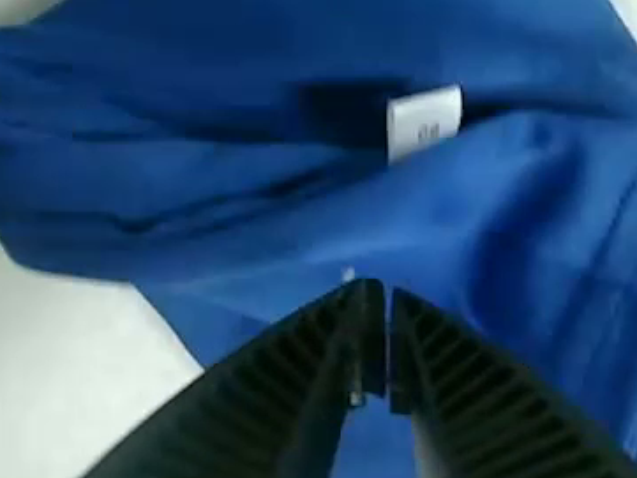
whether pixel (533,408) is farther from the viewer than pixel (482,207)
nope
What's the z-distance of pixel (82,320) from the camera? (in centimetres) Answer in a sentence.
The picture puts pixel (82,320) at a depth of 19.4 cm.
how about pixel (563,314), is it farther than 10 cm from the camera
yep
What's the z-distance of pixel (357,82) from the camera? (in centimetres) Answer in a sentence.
The range from the camera to pixel (357,82) is 17.6 cm.
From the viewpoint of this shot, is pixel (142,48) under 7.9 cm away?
nope
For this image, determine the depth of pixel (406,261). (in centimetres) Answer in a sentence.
The z-distance from the camera to pixel (406,261) is 18.6 cm.
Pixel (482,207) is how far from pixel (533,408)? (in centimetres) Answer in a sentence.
The direct distance between pixel (533,408) and pixel (482,207) works out to 9.1 cm.
